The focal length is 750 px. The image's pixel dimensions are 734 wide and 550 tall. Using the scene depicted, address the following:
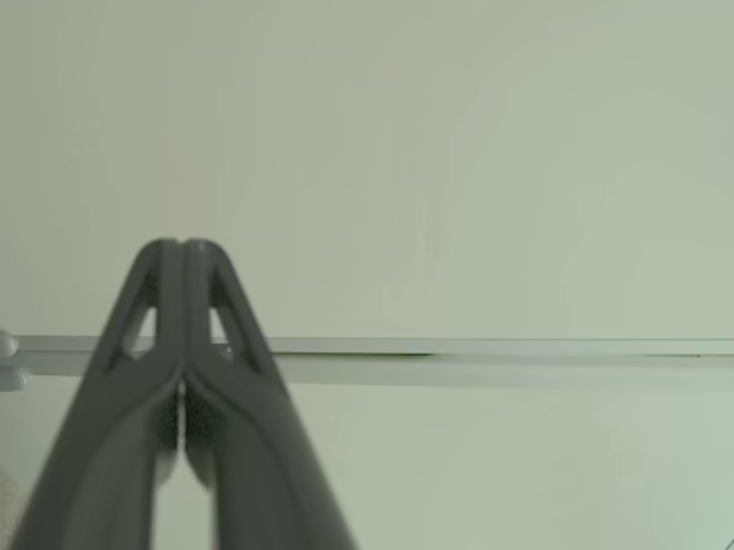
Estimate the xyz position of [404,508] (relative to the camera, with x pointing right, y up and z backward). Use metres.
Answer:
(0.053, -0.343, -1.140)

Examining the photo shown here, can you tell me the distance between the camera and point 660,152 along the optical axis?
2.678 ft

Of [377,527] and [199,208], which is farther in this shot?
[377,527]

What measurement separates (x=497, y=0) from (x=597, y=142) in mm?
189

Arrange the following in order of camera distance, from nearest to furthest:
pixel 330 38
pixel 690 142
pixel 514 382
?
pixel 330 38
pixel 690 142
pixel 514 382

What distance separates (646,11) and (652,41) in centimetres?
3.1

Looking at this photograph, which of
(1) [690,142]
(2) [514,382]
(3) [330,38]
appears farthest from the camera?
(2) [514,382]

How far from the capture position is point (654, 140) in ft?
2.643

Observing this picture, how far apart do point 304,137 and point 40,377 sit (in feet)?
1.519

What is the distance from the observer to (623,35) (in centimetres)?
72.7

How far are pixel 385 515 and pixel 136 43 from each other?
791 mm

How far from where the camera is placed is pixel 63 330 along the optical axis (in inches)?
33.59

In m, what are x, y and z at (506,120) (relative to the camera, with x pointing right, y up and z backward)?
(0.128, 0.147, -0.764)

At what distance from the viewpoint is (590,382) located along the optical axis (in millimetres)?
1010

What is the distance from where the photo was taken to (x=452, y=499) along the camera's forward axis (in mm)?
1136

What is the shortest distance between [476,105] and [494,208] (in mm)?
125

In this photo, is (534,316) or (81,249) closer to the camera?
(81,249)

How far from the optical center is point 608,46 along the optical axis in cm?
73.2

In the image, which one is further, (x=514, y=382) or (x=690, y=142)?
(x=514, y=382)

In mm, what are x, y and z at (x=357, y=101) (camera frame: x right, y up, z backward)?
(-9, 164, -723)

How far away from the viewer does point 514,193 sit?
82.4 cm

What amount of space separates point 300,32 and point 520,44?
196mm

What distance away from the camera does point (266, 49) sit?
2.209 ft
